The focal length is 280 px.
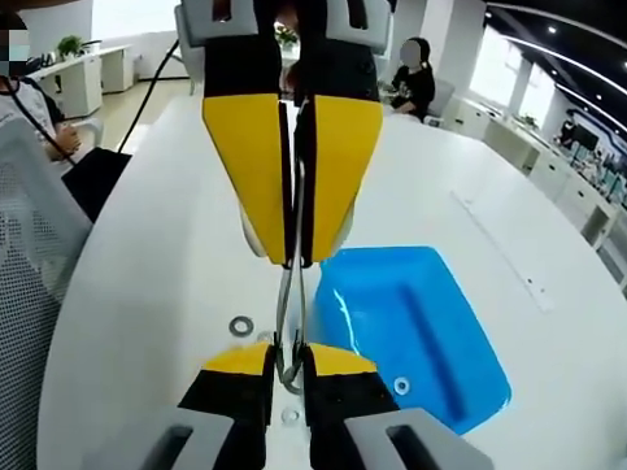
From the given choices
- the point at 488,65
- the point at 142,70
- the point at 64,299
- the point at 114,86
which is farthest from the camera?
the point at 488,65

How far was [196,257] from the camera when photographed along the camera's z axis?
0.251 meters

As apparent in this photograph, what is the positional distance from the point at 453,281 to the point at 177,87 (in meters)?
4.250

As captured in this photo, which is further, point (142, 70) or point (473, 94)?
point (473, 94)

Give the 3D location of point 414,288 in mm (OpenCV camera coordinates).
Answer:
(104, 56, 266)

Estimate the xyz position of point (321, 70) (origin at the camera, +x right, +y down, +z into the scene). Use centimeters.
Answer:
(0.3, -4.8, 7.1)

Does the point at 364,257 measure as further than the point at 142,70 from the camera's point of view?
No

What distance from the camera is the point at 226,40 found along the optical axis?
0.211 feet

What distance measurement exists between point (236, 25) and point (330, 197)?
0.203 ft

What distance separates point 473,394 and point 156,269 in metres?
0.304

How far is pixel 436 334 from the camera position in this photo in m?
0.229

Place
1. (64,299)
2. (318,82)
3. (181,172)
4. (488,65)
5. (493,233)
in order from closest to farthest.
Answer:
(318,82)
(64,299)
(181,172)
(493,233)
(488,65)

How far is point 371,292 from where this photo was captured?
10.27 inches

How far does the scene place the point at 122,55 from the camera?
8.232 feet

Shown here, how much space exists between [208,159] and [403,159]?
1.284 ft

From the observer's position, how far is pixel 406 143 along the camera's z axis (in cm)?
64.7

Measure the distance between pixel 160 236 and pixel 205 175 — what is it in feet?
0.435

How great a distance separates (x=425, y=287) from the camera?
254mm

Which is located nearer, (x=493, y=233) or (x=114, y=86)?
(x=493, y=233)

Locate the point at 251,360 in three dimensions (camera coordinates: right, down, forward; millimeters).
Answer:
(-21, 44, 87)

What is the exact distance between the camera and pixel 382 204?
395mm

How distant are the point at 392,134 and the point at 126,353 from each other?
71.4cm

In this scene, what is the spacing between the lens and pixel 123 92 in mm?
2955
